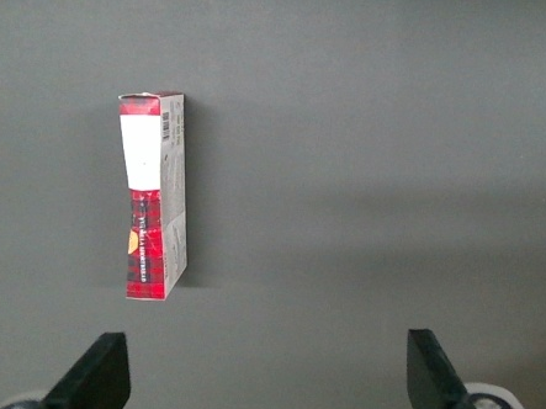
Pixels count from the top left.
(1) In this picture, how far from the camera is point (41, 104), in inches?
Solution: 21.1 in
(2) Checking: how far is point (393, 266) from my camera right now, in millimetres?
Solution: 565 mm
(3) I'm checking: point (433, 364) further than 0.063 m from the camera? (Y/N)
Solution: Y
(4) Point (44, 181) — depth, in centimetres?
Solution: 55.8 cm
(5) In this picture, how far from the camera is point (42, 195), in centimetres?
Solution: 56.3 cm
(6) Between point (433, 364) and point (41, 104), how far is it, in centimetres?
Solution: 53.4 cm
